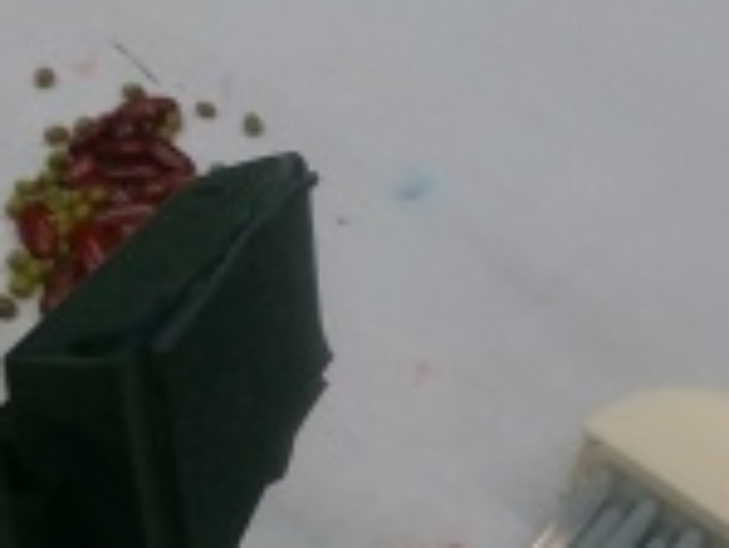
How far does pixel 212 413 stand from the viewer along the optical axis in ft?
0.27

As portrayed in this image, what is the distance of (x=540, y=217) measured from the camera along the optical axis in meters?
0.27

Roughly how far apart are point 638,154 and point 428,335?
0.315 ft

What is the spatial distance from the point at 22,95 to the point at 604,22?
17.8cm

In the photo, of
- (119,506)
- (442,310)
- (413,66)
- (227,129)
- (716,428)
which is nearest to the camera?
(119,506)

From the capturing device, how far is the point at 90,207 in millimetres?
257

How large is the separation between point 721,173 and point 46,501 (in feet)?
0.83

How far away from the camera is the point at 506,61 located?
0.32 m

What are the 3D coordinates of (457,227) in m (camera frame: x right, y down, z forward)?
(0.024, -0.012, 0.264)

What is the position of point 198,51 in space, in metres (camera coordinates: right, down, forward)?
(-0.045, -0.063, 0.310)

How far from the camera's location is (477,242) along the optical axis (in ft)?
0.85

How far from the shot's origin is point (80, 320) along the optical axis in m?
0.08

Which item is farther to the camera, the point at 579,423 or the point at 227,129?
the point at 227,129

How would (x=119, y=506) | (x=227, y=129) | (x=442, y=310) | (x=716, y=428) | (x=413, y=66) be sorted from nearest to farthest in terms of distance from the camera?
(x=119, y=506) < (x=716, y=428) < (x=442, y=310) < (x=227, y=129) < (x=413, y=66)

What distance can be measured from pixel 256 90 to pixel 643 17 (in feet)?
0.46

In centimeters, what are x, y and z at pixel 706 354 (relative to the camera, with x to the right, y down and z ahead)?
(7.9, 1.9, 23.9)

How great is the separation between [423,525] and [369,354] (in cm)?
4.3

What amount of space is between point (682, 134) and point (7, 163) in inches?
7.02

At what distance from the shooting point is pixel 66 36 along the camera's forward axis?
0.31m

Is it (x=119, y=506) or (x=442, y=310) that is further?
(x=442, y=310)

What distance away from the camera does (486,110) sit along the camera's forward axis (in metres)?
0.30

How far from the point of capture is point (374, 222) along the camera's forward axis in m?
0.26

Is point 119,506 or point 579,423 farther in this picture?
point 579,423
